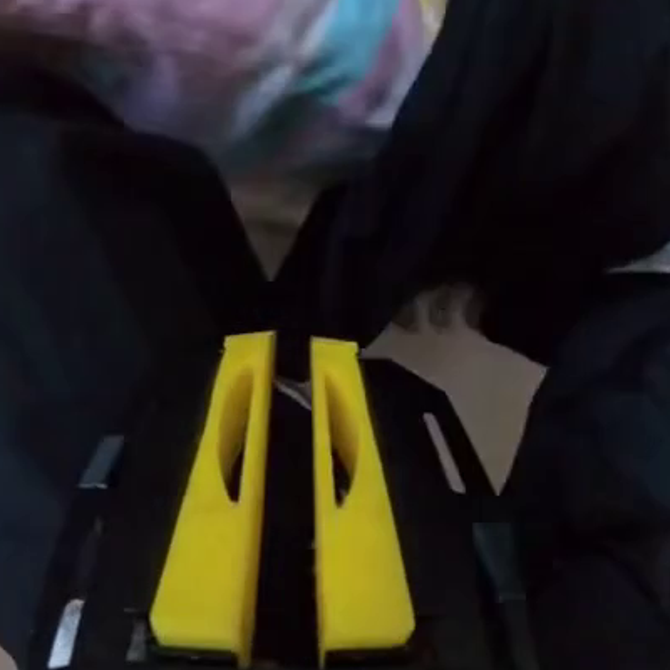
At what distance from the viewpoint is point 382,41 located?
0.620ft

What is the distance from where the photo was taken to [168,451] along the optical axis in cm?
8.4

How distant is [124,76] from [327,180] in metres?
0.155

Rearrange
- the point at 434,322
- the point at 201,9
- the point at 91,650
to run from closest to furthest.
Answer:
the point at 91,650 → the point at 201,9 → the point at 434,322

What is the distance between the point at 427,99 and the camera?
0.698ft

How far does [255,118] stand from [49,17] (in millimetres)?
116

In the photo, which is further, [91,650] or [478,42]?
[478,42]

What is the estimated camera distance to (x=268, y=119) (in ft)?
0.774

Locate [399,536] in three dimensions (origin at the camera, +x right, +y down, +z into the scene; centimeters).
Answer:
(1.1, 3.3, 7.4)

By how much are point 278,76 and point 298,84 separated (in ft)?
0.036

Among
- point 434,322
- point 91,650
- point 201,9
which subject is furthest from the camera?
point 434,322

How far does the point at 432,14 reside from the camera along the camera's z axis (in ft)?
0.606

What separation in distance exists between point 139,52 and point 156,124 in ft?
0.212

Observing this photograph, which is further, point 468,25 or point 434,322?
point 434,322

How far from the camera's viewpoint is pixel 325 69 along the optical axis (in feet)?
0.650

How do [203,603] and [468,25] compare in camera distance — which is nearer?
[203,603]

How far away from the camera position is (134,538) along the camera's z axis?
0.224 ft

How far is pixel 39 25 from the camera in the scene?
152 millimetres

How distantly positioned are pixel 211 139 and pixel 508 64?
170mm

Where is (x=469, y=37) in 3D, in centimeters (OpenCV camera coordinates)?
(6.5, -13.8, 19.3)

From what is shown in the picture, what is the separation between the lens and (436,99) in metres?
0.212

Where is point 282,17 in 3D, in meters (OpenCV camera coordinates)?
(-0.019, -0.132, 0.172)
